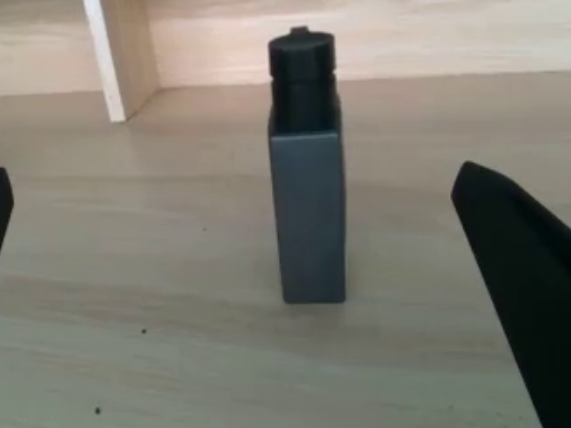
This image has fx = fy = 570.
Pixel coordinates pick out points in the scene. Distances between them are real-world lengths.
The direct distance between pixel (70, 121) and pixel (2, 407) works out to 0.389 metres.
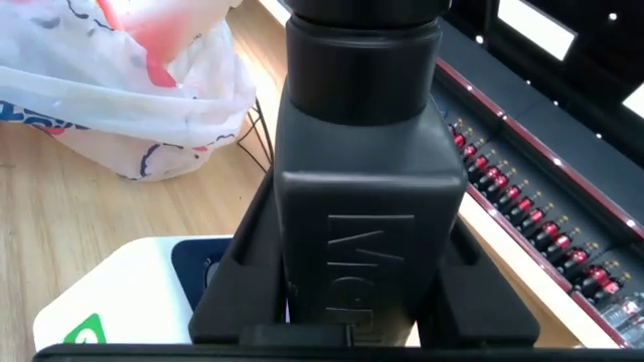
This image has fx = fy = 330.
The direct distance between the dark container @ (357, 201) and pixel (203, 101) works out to 0.175 metres.
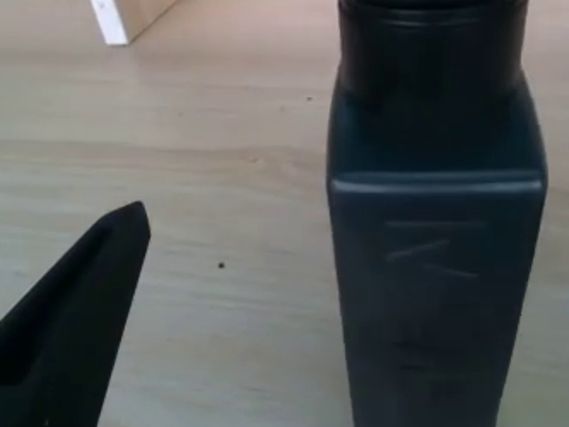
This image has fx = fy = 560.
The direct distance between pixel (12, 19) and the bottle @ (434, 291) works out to 0.475 metres.
